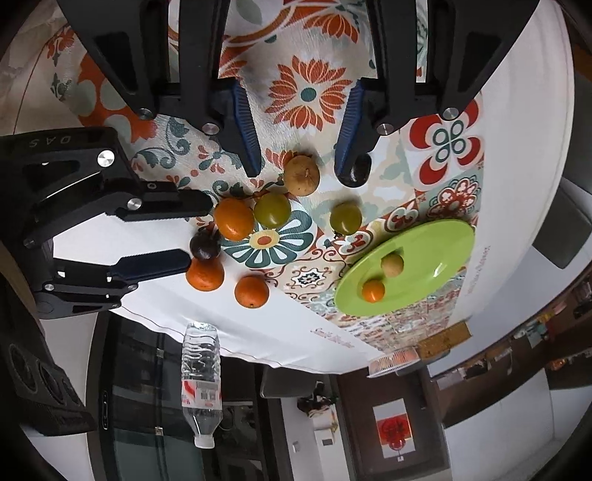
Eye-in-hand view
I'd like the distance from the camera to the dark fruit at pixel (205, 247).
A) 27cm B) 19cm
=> B
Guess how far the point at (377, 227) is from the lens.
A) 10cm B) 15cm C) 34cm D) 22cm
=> D
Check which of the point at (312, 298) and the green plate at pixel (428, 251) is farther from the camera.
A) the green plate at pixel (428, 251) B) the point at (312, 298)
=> B
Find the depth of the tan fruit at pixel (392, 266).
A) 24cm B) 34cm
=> A
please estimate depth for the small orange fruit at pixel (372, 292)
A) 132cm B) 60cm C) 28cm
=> C
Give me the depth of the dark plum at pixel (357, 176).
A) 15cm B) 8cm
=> A
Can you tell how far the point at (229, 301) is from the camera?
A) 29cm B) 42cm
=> A
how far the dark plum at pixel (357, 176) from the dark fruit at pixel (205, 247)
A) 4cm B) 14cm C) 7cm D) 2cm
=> B
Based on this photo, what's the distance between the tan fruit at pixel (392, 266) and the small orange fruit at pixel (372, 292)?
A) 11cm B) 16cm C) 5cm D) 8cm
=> C
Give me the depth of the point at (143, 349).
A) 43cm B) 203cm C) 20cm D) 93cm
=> D
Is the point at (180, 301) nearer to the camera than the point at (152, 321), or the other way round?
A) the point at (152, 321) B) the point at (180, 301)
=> B
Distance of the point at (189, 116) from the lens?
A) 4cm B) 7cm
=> B
